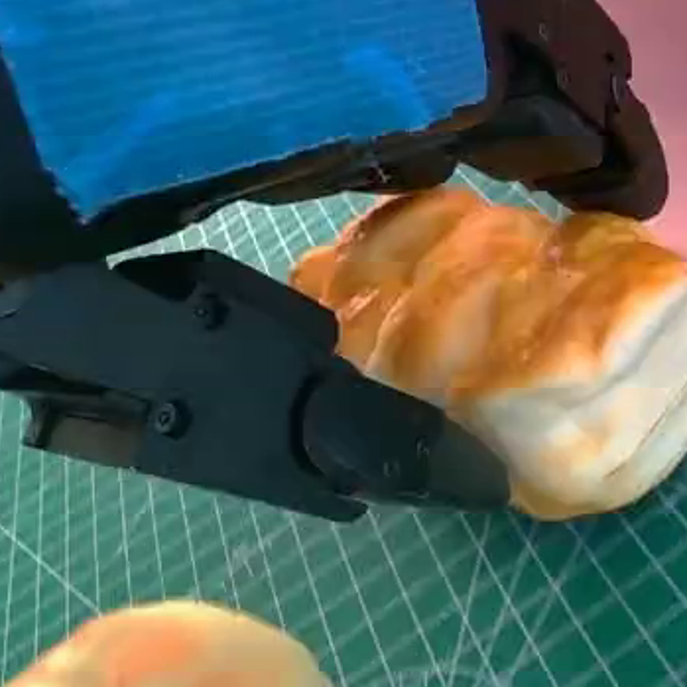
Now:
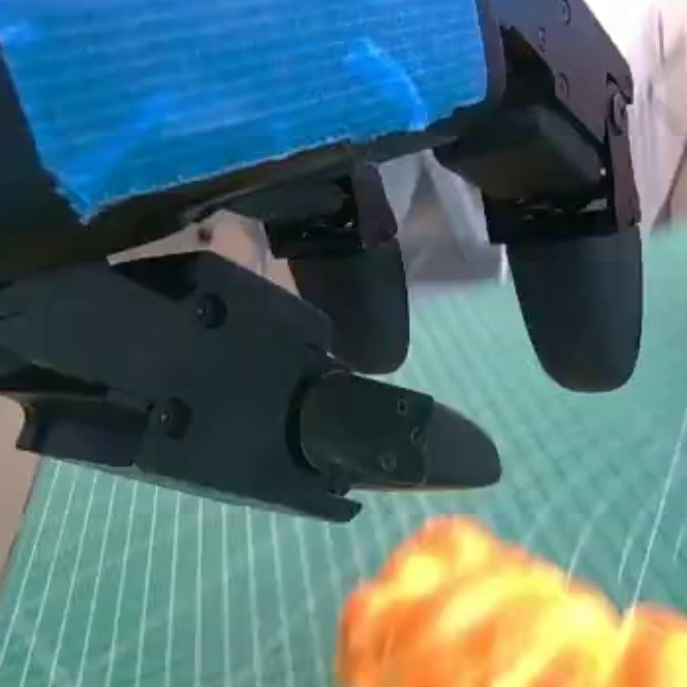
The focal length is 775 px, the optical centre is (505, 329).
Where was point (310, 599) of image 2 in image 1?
hidden
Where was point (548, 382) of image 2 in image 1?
hidden
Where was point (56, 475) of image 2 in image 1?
out of view
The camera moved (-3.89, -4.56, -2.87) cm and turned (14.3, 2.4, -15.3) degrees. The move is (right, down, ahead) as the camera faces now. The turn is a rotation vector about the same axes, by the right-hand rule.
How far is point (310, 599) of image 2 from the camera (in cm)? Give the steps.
Same point in image 1: hidden, so can't triangulate
Depth by eye ≈ 26.6 cm
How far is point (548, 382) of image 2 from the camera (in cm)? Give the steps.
Same point in image 1: hidden, so can't triangulate
Depth by eye ≈ 35.9 cm
